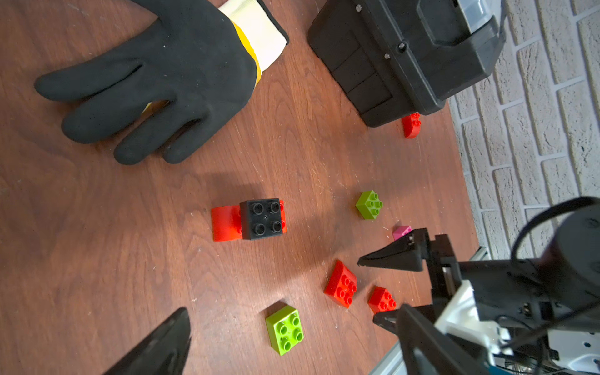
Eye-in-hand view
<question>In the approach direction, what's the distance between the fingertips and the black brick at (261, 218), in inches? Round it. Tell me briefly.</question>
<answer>Estimated 4 inches.</answer>
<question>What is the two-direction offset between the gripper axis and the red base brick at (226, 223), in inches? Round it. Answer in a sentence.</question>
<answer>The in-plane displacement from the gripper axis to the red base brick at (226, 223) amounts to 3 inches left and 1 inch down.</answer>
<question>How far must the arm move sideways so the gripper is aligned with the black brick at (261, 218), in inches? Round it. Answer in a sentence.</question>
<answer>My estimate is 1 inch left.</answer>
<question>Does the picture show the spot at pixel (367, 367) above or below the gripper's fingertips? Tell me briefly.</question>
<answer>The spot at pixel (367, 367) appears below the gripper's fingertips in the picture.</answer>
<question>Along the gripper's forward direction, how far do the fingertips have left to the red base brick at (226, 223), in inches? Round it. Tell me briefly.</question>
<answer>Around 4 inches to go.</answer>
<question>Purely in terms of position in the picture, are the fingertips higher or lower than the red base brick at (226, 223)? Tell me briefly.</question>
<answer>The fingertips are lower in the picture.</answer>
